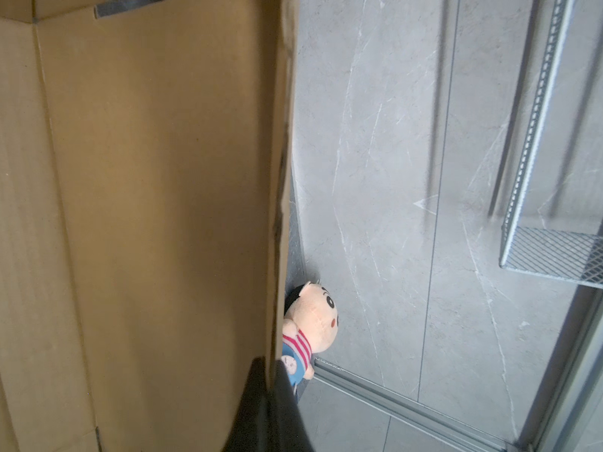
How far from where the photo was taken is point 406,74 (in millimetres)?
353

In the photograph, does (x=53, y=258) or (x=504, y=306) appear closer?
(x=53, y=258)

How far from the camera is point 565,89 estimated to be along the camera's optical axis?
30.3 cm

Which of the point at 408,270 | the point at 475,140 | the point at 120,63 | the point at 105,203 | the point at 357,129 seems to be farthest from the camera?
the point at 408,270

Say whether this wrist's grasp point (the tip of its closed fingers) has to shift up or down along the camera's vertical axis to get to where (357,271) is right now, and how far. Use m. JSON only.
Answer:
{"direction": "down", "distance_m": 0.034}

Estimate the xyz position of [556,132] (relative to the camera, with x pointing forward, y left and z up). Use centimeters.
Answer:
(32.0, -27.8, 9.7)

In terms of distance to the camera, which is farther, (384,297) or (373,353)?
(373,353)

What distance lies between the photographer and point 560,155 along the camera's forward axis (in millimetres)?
326

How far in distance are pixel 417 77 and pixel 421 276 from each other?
0.289 meters

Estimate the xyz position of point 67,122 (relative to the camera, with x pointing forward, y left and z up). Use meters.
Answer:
(0.135, 0.140, 0.058)

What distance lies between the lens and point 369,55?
36.2cm

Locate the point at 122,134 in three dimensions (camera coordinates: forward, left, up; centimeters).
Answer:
(12.0, 9.2, 4.4)

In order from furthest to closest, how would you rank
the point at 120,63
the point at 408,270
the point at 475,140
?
the point at 408,270
the point at 475,140
the point at 120,63

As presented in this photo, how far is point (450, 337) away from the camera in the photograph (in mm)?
484

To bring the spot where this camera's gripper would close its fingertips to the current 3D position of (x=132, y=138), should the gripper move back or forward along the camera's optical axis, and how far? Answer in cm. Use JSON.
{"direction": "forward", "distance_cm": 2.4}

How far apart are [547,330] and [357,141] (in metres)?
0.373

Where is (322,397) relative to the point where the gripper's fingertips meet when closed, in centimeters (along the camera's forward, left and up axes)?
(54.1, -6.1, -34.5)

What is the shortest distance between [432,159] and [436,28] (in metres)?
0.147

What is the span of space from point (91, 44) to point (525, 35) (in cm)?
39.8

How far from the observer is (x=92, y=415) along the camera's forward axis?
0.181 m

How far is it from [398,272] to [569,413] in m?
0.281

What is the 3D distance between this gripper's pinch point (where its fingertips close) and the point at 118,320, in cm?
11.9

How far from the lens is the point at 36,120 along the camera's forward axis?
0.448 feet

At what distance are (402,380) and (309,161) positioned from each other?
1.584 ft

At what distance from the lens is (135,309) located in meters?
0.141

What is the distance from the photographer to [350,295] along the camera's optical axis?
54.8 centimetres
